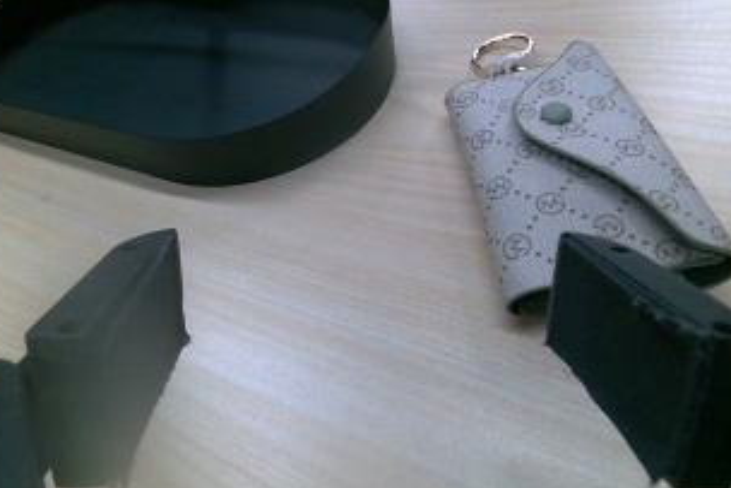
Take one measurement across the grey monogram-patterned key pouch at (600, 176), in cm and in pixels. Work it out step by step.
Real span ≈ 5.9 cm
Edge pixels: (484, 212), (672, 155)
Apparent span = √((672 - 484)² + (212 - 155)²) = 196 px
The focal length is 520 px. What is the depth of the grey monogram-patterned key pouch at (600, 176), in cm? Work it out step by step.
Distance from the camera = focal length · real span / apparent span = 520 · 5.9 / 196 = 15.7 cm
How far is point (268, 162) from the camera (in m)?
0.223
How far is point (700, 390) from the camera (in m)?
0.063
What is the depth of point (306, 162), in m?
0.230
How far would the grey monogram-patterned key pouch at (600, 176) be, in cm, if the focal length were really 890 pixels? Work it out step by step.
Distance from the camera = focal length · real span / apparent span = 890 · 5.9 / 196 = 26.8 cm
